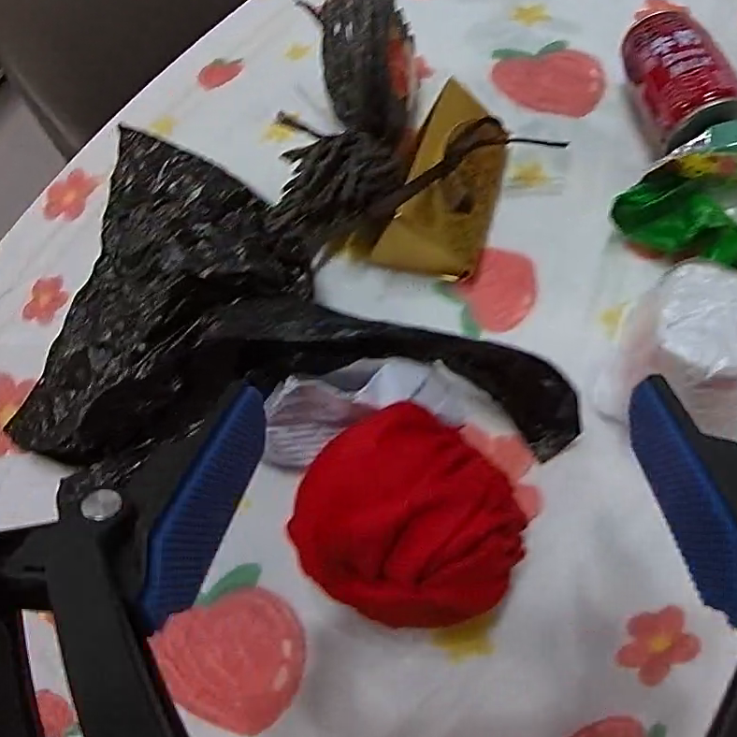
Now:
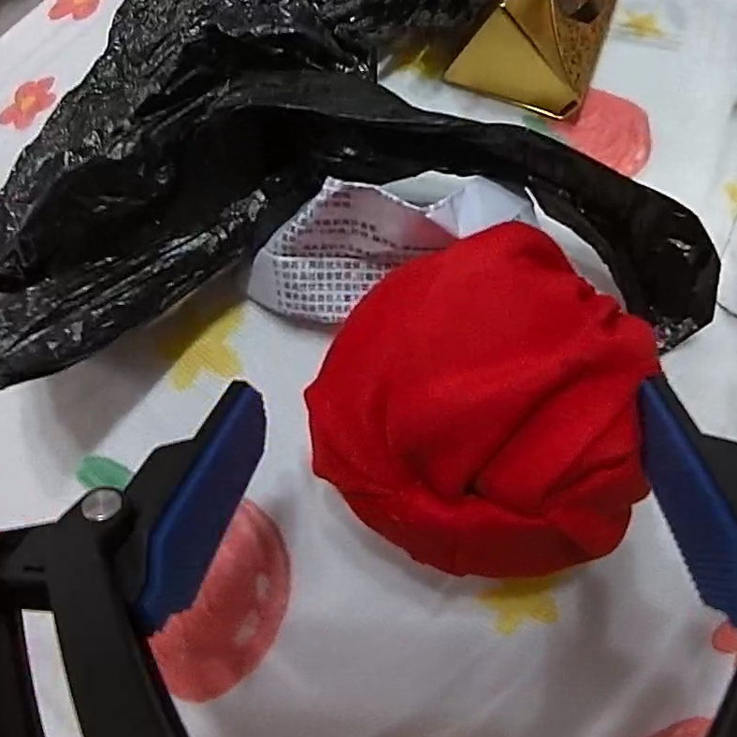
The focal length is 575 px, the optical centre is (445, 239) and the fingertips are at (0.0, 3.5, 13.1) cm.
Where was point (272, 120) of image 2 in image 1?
[243, 343]
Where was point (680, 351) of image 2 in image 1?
[565, 453]
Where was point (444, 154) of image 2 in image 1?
[366, 348]
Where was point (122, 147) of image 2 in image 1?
[144, 366]
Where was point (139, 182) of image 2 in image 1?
[161, 390]
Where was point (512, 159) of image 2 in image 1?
[413, 344]
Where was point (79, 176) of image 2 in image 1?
[118, 391]
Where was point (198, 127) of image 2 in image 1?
[194, 351]
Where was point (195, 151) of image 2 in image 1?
[194, 365]
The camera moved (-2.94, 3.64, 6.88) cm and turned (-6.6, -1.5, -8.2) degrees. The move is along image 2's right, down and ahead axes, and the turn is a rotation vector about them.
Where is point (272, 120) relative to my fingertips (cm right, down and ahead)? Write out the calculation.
In image 1: (243, 343)
Lens distortion: too large to triangulate
Depth by eye ≈ 14.8 cm
Right of the camera ≈ -4.7 cm
Down from the camera ≈ -3.2 cm
Offset = (right, down, depth) − fingertips = (-4.7, -3.2, 14.8) − (0.0, 3.5, 13.1) = (-4.7, -6.7, 1.7) cm
Between the fingers? no
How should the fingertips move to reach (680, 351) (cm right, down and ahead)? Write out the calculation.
In image 1: (565, 453)
Lens distortion: too large to triangulate
Depth by eye ≈ 17.4 cm
Right of the camera ≈ 7.6 cm
Down from the camera ≈ 3.7 cm
Offset = (right, down, depth) − fingertips = (7.6, 3.7, 17.4) − (0.0, 3.5, 13.1) = (7.6, 0.2, 4.3) cm
Between the fingers? no
